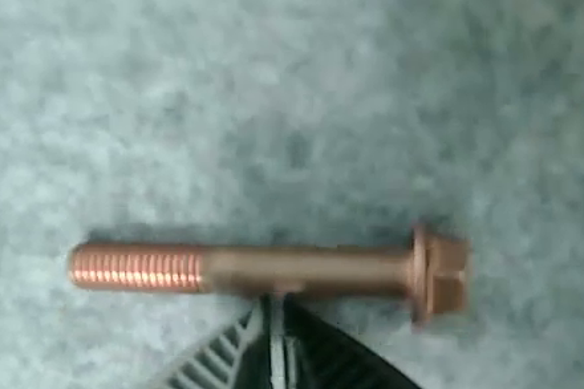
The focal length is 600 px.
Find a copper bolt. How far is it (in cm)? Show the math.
Pixel: (272, 267)
Opposite edges: (105, 241), (466, 279)
Span in the image = sqrt((466 - 105)**2 + (279 - 241)**2) = 363 px
Physical span ~ 7.7 cm
Distance = focal length * physical span / span in the image = 600 * 7.7 / 363 = 12.7 cm
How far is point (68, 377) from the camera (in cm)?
13.9
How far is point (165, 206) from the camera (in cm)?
12.9
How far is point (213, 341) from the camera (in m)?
0.111
